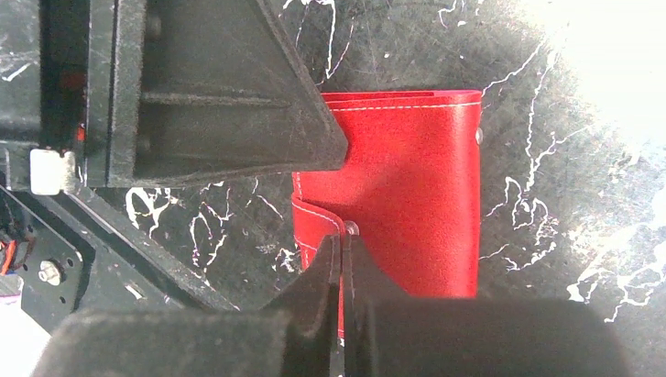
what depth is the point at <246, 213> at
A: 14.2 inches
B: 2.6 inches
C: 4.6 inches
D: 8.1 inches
D
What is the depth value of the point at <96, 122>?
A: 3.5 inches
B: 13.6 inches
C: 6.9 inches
A
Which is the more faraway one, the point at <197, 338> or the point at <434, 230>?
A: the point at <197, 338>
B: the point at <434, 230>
B
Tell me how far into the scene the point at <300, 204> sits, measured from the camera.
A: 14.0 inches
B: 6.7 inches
B
